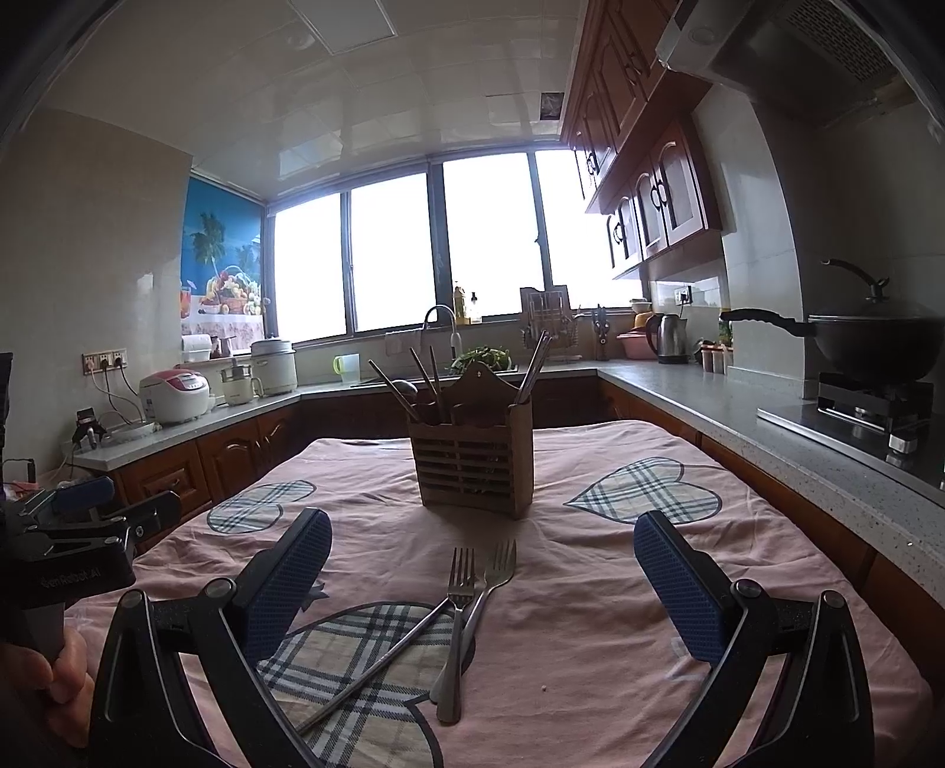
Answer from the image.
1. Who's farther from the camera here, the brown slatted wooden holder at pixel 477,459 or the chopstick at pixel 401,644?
brown slatted wooden holder
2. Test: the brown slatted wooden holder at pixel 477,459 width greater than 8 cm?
Yes.
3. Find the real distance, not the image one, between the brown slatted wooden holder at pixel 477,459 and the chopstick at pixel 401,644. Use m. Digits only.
0.241
